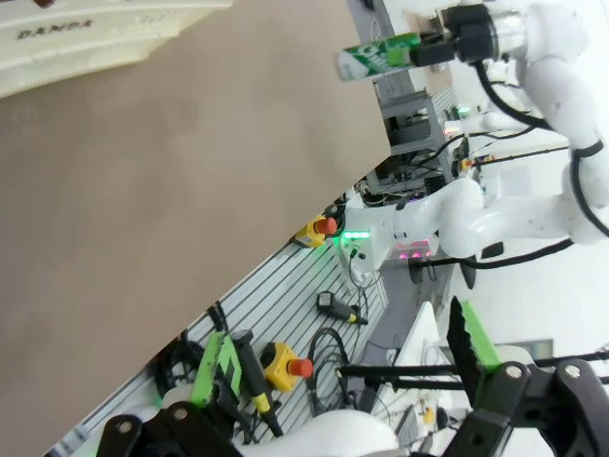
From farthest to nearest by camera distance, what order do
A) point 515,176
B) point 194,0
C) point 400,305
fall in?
point 400,305
point 515,176
point 194,0

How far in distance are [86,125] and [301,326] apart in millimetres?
690

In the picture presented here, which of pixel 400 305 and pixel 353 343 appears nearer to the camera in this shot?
pixel 353 343

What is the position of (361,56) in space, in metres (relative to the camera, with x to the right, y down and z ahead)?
(0.077, -0.240, 0.505)

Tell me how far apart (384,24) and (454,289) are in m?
3.44

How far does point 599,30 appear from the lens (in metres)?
2.96

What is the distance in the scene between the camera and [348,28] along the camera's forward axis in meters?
1.03

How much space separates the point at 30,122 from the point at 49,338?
224mm

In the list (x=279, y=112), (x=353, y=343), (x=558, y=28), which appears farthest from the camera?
(x=353, y=343)

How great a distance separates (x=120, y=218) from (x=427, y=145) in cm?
258.4

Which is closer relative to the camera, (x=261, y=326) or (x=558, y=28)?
(x=558, y=28)

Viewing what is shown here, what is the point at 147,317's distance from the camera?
43.7 centimetres

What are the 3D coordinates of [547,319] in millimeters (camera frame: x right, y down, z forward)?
(2426, 898, 3298)

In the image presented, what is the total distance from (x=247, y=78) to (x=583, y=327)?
375.1 centimetres

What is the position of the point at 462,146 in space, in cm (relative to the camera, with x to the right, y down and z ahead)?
(124.4, -65.8, 286.8)

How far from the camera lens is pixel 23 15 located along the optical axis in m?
0.18

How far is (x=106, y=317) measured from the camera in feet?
1.28

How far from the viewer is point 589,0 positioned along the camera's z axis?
2.88m

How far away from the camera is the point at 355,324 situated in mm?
1139

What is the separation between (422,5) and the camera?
13.425ft

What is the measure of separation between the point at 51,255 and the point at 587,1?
4.87m

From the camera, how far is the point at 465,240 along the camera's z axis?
87.4cm

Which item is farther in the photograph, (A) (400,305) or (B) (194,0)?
(A) (400,305)
